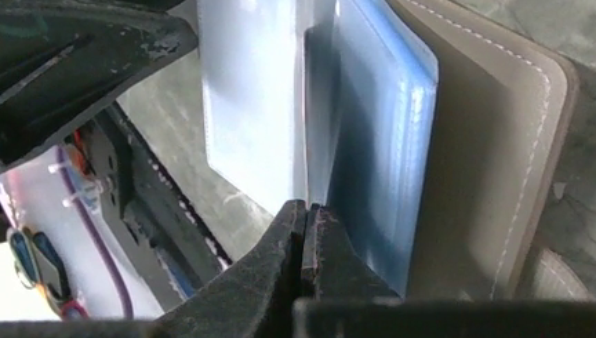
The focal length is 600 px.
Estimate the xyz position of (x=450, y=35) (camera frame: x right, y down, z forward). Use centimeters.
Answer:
(3.6, -3.1, 13.7)

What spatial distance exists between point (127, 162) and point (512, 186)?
284 mm

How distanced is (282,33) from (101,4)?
0.201 feet

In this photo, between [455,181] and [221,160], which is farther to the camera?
[221,160]

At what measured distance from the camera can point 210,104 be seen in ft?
0.770

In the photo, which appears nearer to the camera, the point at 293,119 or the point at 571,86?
the point at 571,86

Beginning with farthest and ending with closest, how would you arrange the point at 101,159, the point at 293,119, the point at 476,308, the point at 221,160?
the point at 101,159 → the point at 221,160 → the point at 293,119 → the point at 476,308

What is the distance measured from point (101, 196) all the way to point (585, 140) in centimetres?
37.8

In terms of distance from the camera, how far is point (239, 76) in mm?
212

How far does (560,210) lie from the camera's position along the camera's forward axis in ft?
0.435

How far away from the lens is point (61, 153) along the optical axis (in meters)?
0.518

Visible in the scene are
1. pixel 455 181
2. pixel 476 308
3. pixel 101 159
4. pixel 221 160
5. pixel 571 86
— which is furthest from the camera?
pixel 101 159

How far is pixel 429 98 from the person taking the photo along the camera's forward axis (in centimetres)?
12.3

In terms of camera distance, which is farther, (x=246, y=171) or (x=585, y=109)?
(x=246, y=171)

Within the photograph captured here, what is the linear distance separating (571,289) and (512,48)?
0.187 feet

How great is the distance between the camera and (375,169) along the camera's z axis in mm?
145

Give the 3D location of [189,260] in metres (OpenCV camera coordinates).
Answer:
(-0.062, 0.052, 0.352)

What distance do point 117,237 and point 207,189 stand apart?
17.8 cm

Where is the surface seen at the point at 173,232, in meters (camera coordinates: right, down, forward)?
(-0.073, 0.037, 0.360)

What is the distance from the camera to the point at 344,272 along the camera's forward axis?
0.097 meters

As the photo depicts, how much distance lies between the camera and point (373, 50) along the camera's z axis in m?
0.141

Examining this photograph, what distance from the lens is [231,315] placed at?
0.081m

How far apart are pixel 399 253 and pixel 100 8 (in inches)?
4.92
